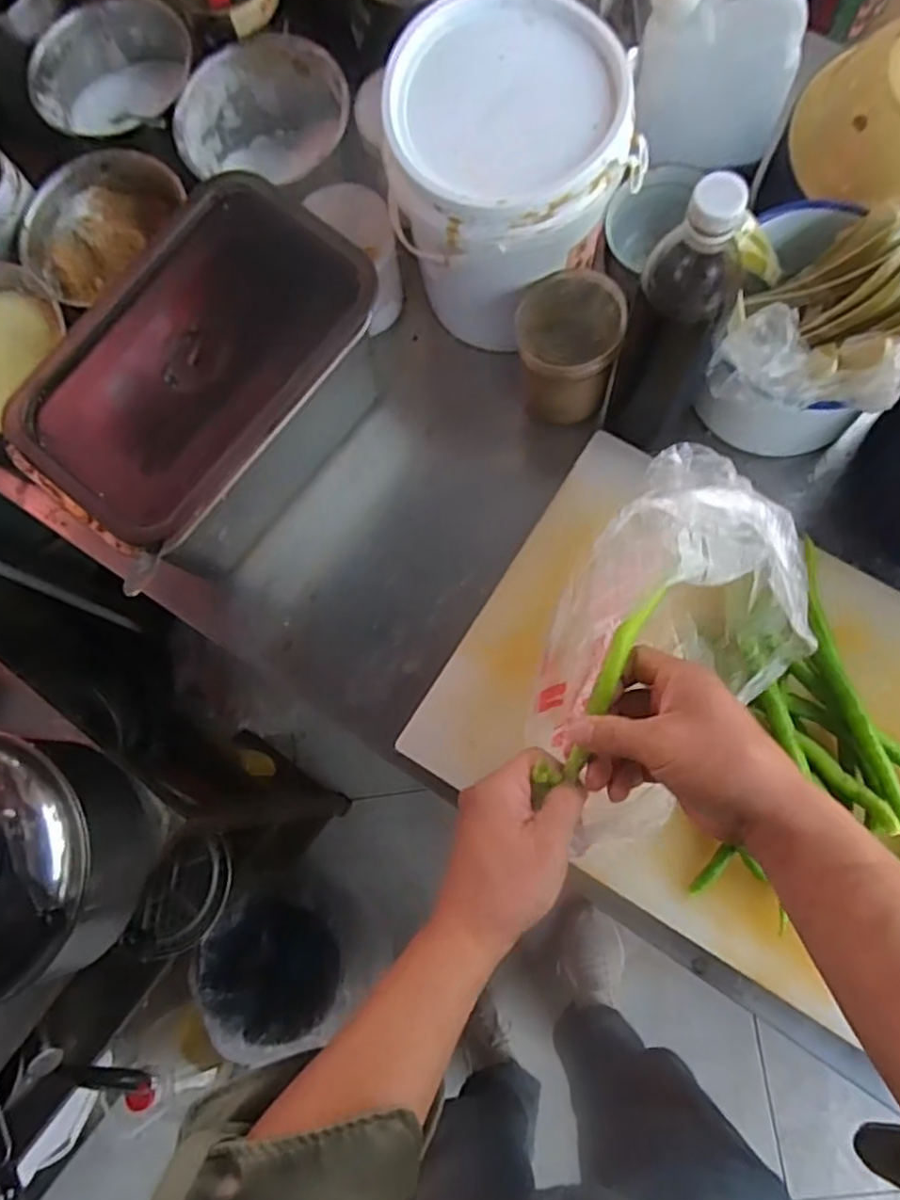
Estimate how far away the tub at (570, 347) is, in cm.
58.9
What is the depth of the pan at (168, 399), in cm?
57.0
